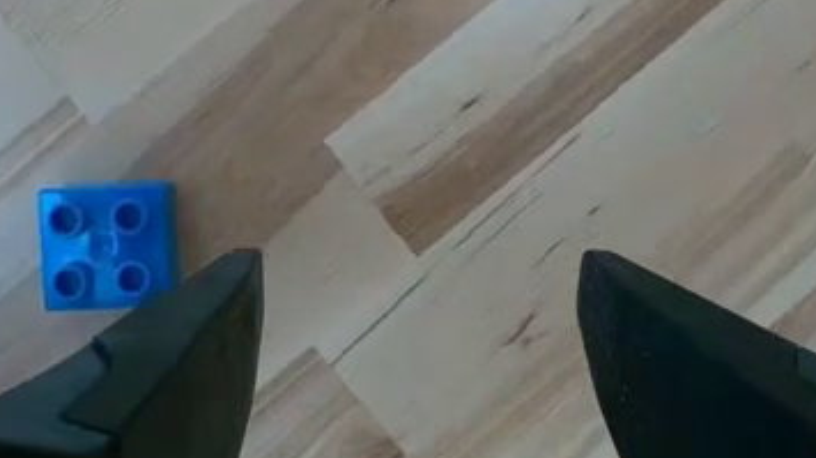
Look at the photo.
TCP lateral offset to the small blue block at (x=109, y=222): Left by 0.08 m
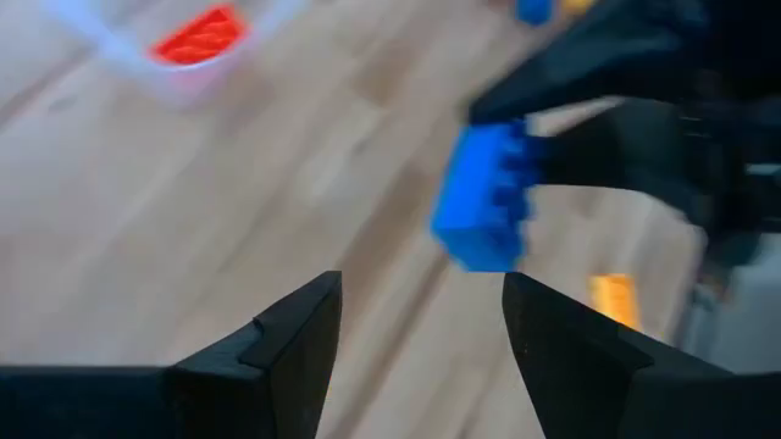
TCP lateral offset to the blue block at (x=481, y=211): Right by 0.02 m
